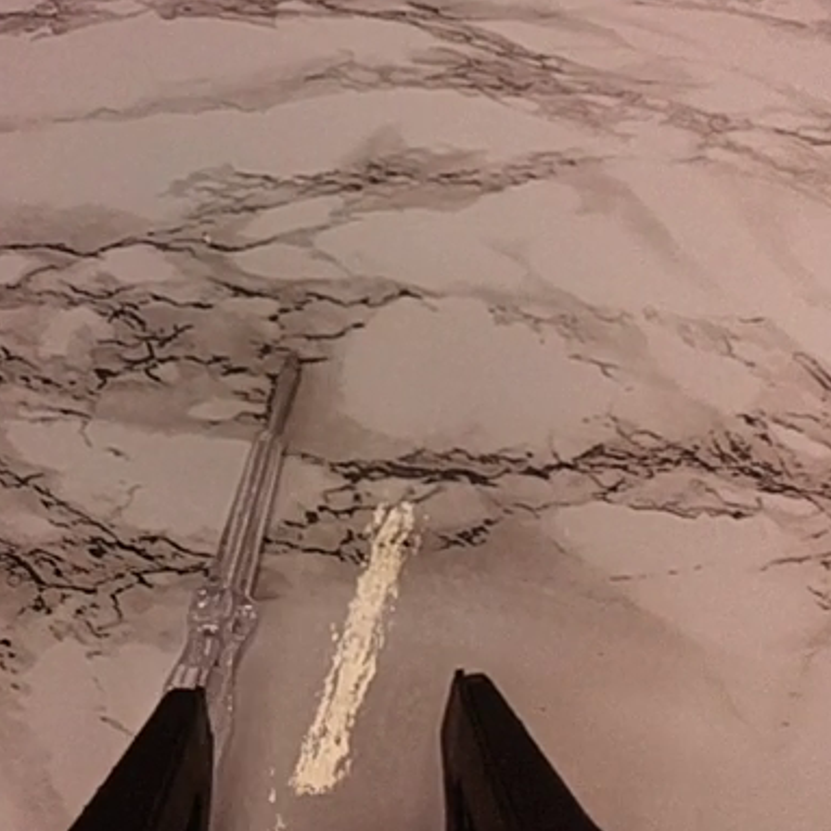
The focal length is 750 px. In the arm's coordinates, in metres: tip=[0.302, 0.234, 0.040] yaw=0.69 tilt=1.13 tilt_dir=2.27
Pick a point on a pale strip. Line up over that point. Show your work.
Pale strip: at (354, 662)
Where the gripper would land: (330, 745)
Gap right in the image ≈ 0.005 m
Gap up in the image ≈ 0.015 m
Image right, in the arm's axes = (cos(yaw), sin(yaw)) = (cos(0.69), sin(0.69)) = (0.771, 0.637)
Image up, in the arm's axes = (-sin(yaw), cos(yaw)) = (-0.637, 0.771)
Move = gap right × image right + gap up × image up = 0.005 × (0.771, 0.637) + 0.015 × (-0.637, 0.771) = (-0.006, 0.015) m
New position = tip + move = (0.302, 0.234) + (-0.006, 0.015) = (0.296, 0.249) m
Length of the move = √((-0.006)² + 0.015²) = 0.016 m
Already lined up (within 0.02 m)? 0.016 < 0.02, so yes
